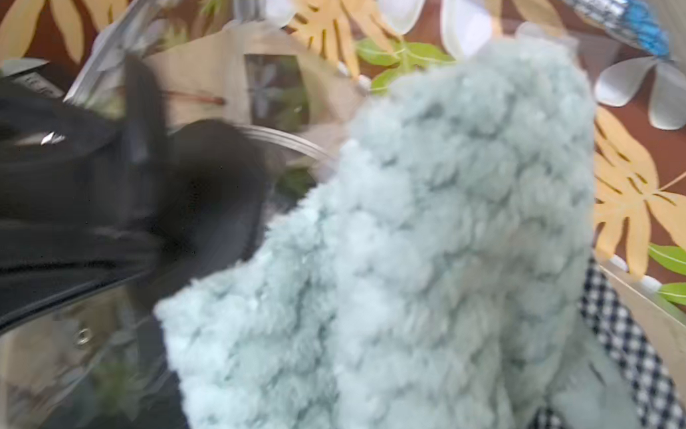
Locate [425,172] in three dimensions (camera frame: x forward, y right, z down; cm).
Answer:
(6.0, 1.2, -0.5)

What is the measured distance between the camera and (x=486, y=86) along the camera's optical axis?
0.060 metres

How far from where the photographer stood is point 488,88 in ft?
0.196

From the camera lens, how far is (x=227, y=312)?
8.6 centimetres

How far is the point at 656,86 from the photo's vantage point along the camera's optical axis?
0.420m

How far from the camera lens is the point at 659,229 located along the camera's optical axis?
488 millimetres

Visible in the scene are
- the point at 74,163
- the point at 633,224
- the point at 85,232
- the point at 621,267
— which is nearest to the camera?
the point at 85,232

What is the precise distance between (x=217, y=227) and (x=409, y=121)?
93mm

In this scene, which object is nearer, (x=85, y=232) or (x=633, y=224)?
(x=85, y=232)

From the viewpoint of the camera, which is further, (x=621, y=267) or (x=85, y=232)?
(x=621, y=267)

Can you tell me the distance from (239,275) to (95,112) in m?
0.081

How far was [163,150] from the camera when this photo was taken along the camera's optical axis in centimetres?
11.7

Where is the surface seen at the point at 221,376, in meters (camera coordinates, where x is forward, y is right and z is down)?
(0.086, -0.021, 0.027)

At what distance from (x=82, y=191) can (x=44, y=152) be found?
19 mm

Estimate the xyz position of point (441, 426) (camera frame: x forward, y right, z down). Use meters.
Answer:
(0.062, 0.014, 0.028)

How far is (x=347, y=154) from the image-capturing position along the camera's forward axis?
67mm

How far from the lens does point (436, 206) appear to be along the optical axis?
0.196ft

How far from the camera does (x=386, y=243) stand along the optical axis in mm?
61

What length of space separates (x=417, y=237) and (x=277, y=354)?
3.9 centimetres

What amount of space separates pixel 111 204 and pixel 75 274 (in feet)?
0.059

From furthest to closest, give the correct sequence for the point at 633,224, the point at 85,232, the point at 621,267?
the point at 621,267
the point at 633,224
the point at 85,232
